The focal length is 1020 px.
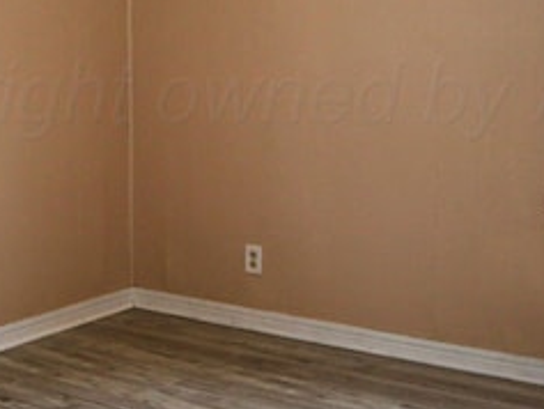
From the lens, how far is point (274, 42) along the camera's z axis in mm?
4564

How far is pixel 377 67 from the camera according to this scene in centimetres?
434

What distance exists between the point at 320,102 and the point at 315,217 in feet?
1.66

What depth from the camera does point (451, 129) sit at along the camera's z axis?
4.24m

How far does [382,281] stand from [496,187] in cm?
64

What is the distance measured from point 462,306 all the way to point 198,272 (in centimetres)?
127

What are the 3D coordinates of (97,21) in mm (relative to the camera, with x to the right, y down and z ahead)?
(-825, -867, 4733)

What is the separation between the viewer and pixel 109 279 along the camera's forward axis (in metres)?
4.98

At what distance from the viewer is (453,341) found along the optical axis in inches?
171

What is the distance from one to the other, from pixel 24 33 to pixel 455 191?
1934mm

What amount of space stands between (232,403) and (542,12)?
1.87 metres

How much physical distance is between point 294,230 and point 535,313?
105 cm

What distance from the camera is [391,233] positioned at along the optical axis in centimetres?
442

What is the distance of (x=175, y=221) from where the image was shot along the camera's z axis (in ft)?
16.3

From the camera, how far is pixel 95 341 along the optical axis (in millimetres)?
4519

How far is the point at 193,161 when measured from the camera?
15.9ft

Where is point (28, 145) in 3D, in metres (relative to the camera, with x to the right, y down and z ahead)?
(-1.08, -0.25, 4.41)

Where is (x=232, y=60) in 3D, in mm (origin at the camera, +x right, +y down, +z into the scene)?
(-179, -662, 4681)
